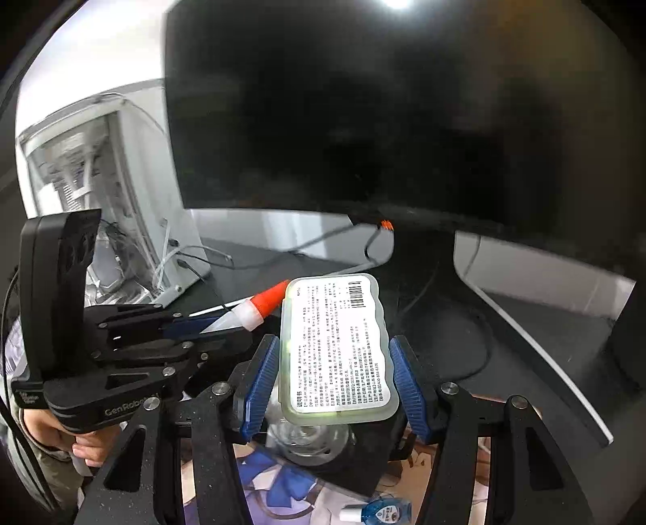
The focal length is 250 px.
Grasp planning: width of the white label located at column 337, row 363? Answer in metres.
Approximately 0.042 meters.
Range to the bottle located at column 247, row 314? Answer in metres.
Approximately 0.167 meters.
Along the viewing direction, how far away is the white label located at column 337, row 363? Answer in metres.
Approximately 0.105 meters.
